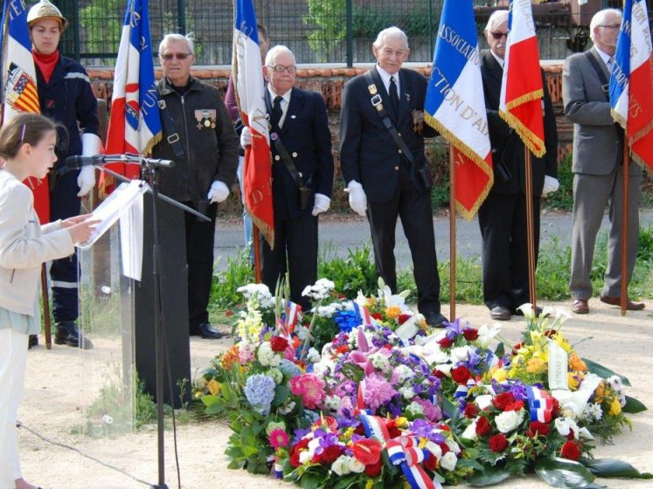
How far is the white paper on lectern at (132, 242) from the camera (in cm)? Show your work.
Edge pixels: (138, 194), (138, 281)
Physical size ≈ 36.1 cm
Size in the image = 281 - 194 = 87 px
Focal length ≈ 1130 px
Distance = focal length * physical size / size in the image = 1130 * 36.1 / 87 = 468.9 cm
